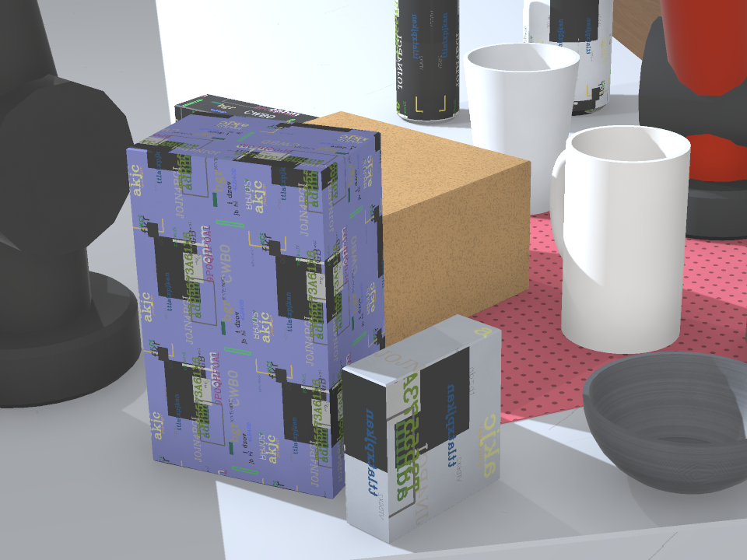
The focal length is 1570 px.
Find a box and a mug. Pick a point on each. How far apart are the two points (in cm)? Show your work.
Box: pixel (256, 292), depth ≈ 72.7 cm
Mug: pixel (621, 236), depth ≈ 86.6 cm
Difference in the image plane ≈ 19.3 cm
Depth difference = 86.6 - 72.7 = 13.9 cm
Distance = sqrt(difference in the image plane^2 + depth difference^2) = sqrt(19.3^2 + 13.9^2) = 23.8 cm
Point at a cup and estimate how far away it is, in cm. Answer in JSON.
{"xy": [523, 105], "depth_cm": 106.3}
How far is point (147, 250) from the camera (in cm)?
74.5
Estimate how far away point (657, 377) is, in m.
0.801
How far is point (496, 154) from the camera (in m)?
0.961
